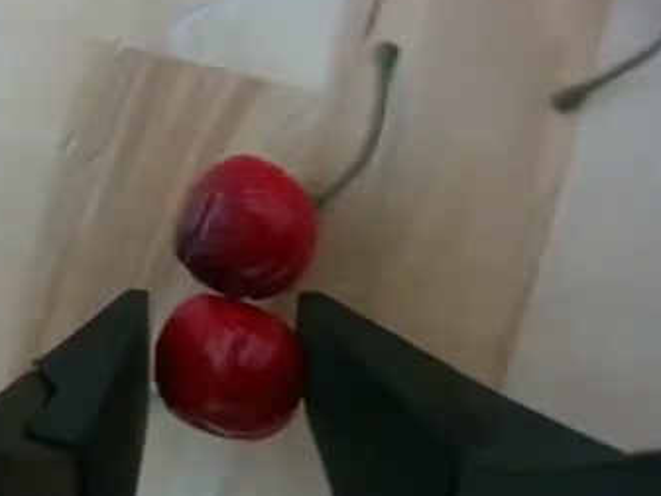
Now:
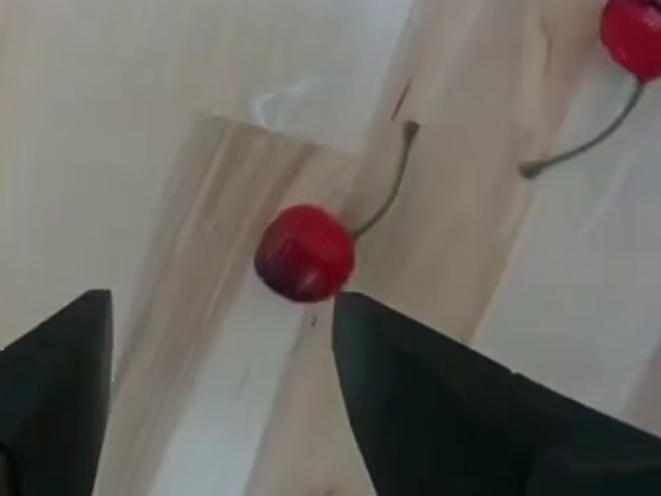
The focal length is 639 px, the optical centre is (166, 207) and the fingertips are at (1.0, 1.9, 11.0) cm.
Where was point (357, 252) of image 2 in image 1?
[323, 222]
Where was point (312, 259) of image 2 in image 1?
[252, 225]
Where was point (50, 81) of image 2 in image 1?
out of view
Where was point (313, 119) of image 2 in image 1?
[255, 45]
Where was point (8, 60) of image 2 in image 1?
out of view
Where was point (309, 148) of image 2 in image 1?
[253, 84]
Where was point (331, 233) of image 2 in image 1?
[282, 191]
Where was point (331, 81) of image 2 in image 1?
out of view
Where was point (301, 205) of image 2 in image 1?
[239, 156]
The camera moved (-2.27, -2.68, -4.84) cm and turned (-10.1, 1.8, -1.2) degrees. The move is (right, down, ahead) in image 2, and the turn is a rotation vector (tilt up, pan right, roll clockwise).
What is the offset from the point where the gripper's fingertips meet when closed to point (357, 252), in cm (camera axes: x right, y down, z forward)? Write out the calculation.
Match in image 1: (323, 222)
Lens distortion: small
With the camera's turn undone = (323, 222) rotated by (10.1, -1.8, 1.2) degrees = (304, 112)
Disparity in y = 112 - 252 = -140 px
Pixels from centre = 112 - 207 = -95 px
Depth = (focal length * move down - pixels from centre * move ahead) / disparity = (639 * (-2.68) - (-95) * (-4.84)) / (-140) = (-1712.52 - 459.8) / (-140) = -2172.32 / (-140) = 15.5 cm
Right of the camera = (x - centre x) * depth / focal length = (357 - 166) * 15.5 / 639 = 4.6 cm
Down from the camera = (y - centre y) * depth / focal length = (252 - 207) * 15.5 / 639 = 1.1 cm
From the fingertips = (right, down, depth) - fingertips = (4.6, 1.1, 15.5) - (1.0, 1.9, 11.0) = (3.6, -0.8, 4.5) cm
Would the fingertips close on that exact spot? no
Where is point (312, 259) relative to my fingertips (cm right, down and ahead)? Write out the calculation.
Match in image 1: (252, 225)
Lens distortion: small
With the camera's turn undone = (252, 225) rotated by (10.1, -1.8, 1.2) degrees = (233, 113)
Disparity in y = 113 - 259 = -146 px
Pixels from centre = 113 - 207 = -94 px
Depth = (focal length * move down - pixels from centre * move ahead) / disparity = (639 * (-2.68) - (-94) * (-4.84)) / (-146) = (-1712.52 - 454.96) / (-146) = -2167.48 / (-146) = 14.8 cm
Right of the camera = (x - centre x) * depth / focal length = (312 - 166) * 14.8 / 639 = 3.4 cm
Down from the camera = (y - centre y) * depth / focal length = (259 - 207) * 14.8 / 639 = 1.2 cm
From the fingertips = (right, down, depth) - fingertips = (3.4, 1.2, 14.8) - (1.0, 1.9, 11.0) = (2.4, -0.7, 3.8) cm
Would the fingertips close on that exact spot? no
